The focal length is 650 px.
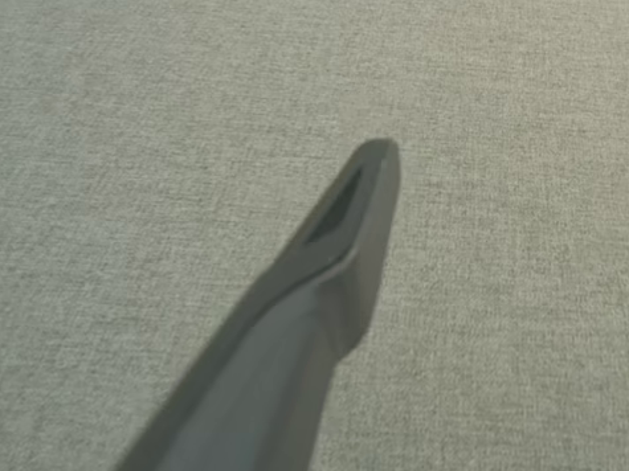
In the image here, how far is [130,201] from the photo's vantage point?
0.223 metres

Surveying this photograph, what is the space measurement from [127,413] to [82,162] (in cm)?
9.0

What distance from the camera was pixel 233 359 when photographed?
0.260 ft

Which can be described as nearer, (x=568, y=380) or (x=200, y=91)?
(x=568, y=380)

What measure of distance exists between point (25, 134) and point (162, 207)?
0.202 ft

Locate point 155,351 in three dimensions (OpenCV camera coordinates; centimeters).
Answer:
(-3.9, 2.9, 19.3)

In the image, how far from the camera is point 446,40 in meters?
0.257

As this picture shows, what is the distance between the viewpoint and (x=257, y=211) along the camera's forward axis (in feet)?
0.704

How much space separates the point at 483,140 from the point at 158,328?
114 millimetres

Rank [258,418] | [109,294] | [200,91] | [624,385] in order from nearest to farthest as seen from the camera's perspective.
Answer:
1. [258,418]
2. [624,385]
3. [109,294]
4. [200,91]

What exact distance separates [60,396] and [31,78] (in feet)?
0.427

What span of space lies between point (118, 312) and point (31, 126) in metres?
0.087

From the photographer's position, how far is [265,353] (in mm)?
80

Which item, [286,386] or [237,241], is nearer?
[286,386]

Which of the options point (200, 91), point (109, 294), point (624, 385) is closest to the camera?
point (624, 385)

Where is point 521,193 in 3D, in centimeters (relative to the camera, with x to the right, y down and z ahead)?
(6.6, -1.2, 20.4)

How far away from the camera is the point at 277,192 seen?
21.8cm

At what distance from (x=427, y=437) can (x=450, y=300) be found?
0.037 m

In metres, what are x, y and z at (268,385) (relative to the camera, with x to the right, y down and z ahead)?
(-0.004, 0.016, 0.078)

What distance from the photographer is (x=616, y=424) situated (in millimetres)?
160

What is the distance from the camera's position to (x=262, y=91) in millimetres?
248

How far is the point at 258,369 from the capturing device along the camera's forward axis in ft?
0.258

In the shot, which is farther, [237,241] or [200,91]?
[200,91]
